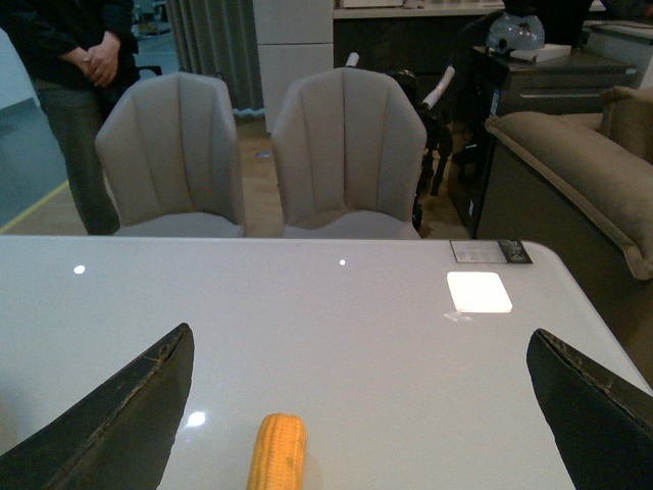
1. What's the depth to the surface at (447, 417)? Measure in centimetres.
47.1 centimetres.
2. depth check: the surface at (24, 395) vs the surface at (280, 178), which is farther
The surface at (280, 178).
3. Is it the surface at (589, 310) or the surface at (304, 132) that's farther from the camera?
The surface at (304, 132).
4. Any idea how far the surface at (210, 86) is from the surface at (304, 132)? Measure in centimetres.
28.1 centimetres.
5. Depth ordering question: the surface at (210, 86) in front of the surface at (395, 422) relative to the camera?
No.
6. How far is the surface at (589, 310) from the surface at (280, 178)? Measure in centimetres.
78.8 centimetres.
